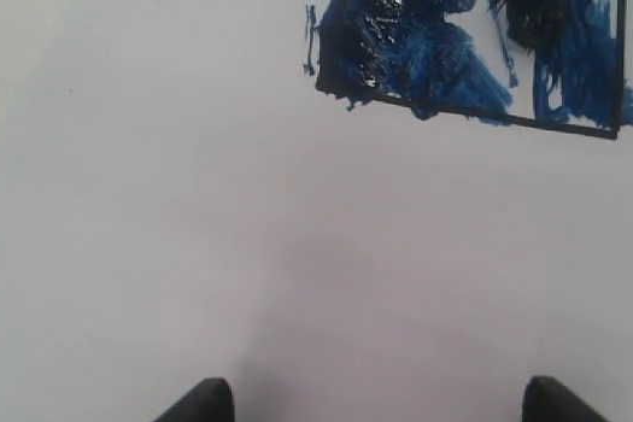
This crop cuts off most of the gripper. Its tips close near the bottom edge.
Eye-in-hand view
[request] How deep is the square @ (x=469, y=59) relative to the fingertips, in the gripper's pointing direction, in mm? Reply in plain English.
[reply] The forward offset of the square @ (x=469, y=59) from the gripper's fingertips along the gripper's axis is 72 mm.
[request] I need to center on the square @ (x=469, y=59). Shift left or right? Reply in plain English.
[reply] To grasp the square @ (x=469, y=59), the jaws have to slide right.
